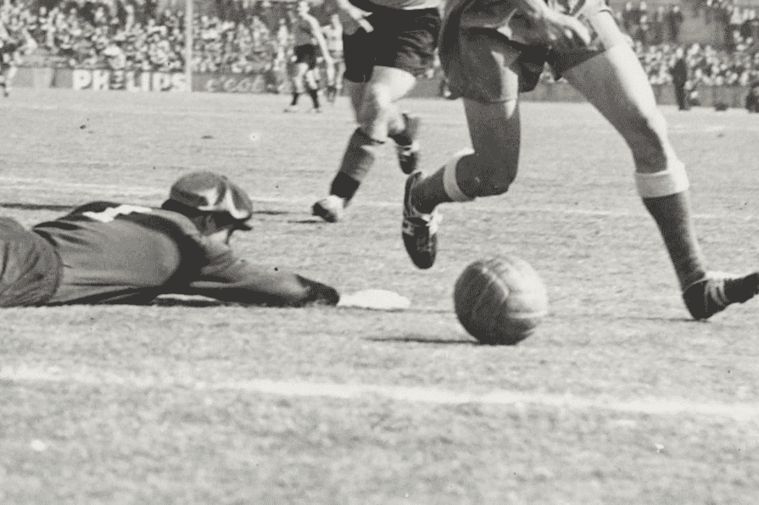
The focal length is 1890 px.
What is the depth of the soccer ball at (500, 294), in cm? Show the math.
Endpoints: (453, 300), (547, 300)
Physical size ~ 26.7 cm
Apparent size = 547 - 453 = 94 px
Distance = focal length * physical size / apparent size = 1890 * 26.7 / 94 = 536.8 cm
